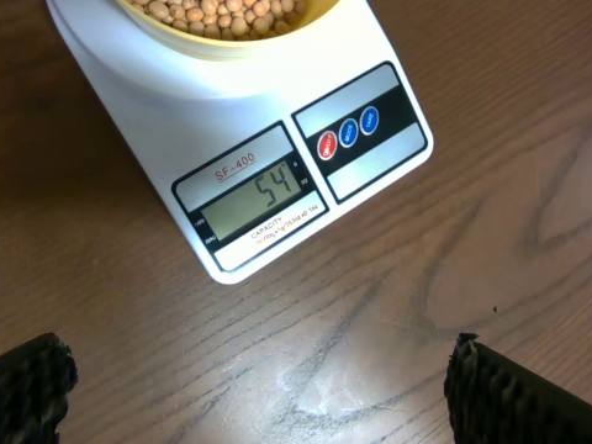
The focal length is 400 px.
Prompt: How far is the bowl at pixel <225, 25> from where the picture was taken?
Response: About 174mm

Prompt: If I'm looking through this camera, how far away is the surface at <181, 354>?
Response: About 216mm

Prompt: The surface at <337, 41> is how far from the camera?
Response: About 219mm

Prompt: Tell me the distance from the viewpoint to the surface at <162, 238>.
Response: About 215mm

Prompt: Calculate the distance from the bowl at pixel <225, 25> to the surface at <485, 286>.
Response: About 222mm

Prompt: i need the depth for the surface at <505, 247>
Response: About 273mm

Prompt: Need to know the nearer one: the surface at <485, 286> or the surface at <248, 107>.
Response: The surface at <248, 107>

Prompt: What depth does the camera see the surface at <77, 267> at?
Response: About 202mm

